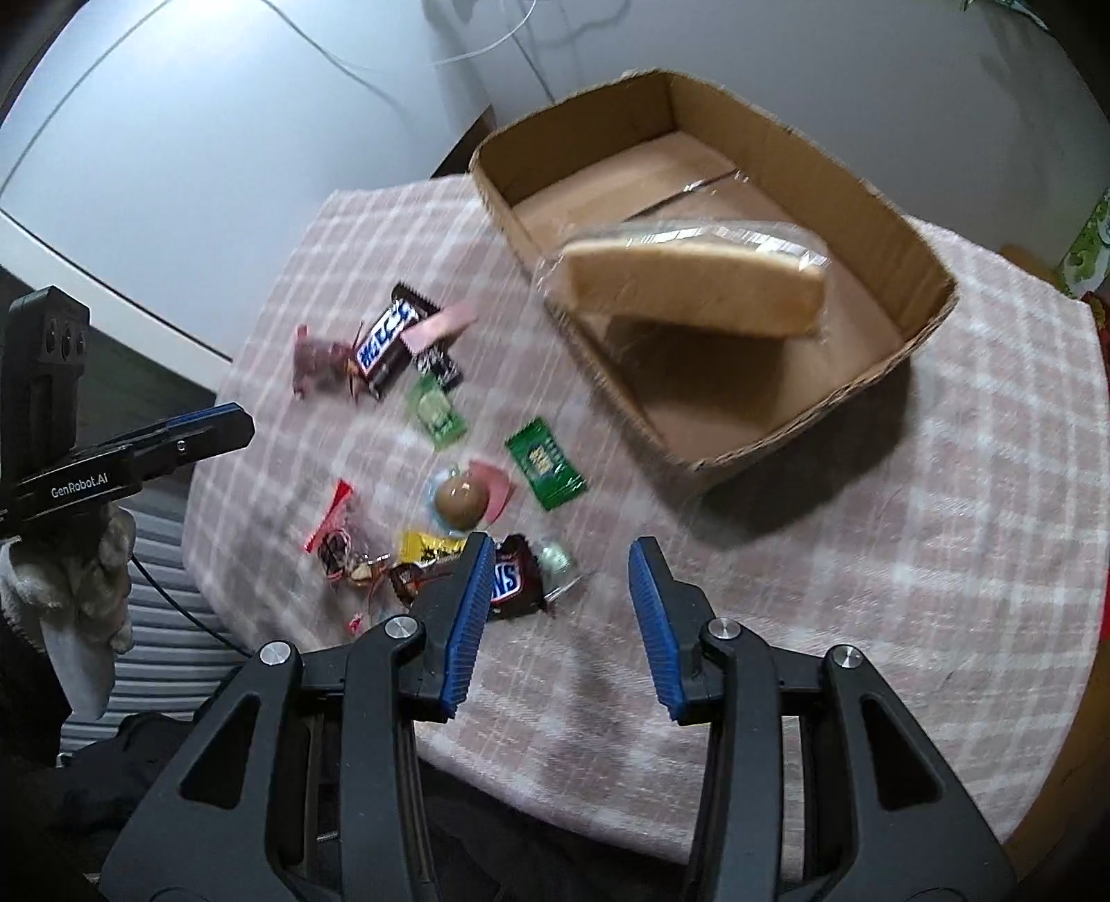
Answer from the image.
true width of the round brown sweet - 3 cm.
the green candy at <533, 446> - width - 2 cm.
